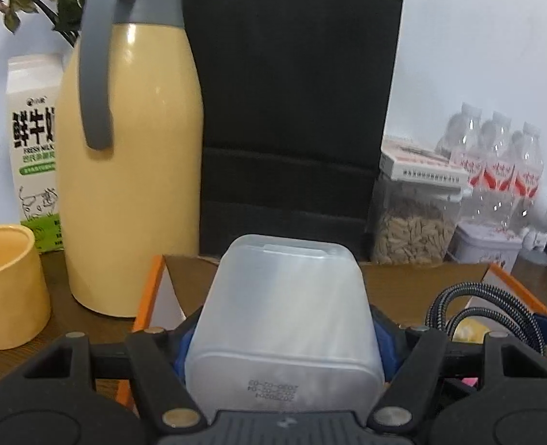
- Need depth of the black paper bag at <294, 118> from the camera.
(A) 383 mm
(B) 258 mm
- A
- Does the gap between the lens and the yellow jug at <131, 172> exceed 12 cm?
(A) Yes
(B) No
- A
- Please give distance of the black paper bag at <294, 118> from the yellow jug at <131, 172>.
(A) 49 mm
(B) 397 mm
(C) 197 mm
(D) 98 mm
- C
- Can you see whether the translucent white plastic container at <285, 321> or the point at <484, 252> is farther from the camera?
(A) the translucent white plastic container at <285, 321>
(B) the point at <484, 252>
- B
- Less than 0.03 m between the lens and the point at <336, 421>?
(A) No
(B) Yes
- A
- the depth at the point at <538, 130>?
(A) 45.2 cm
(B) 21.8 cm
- A
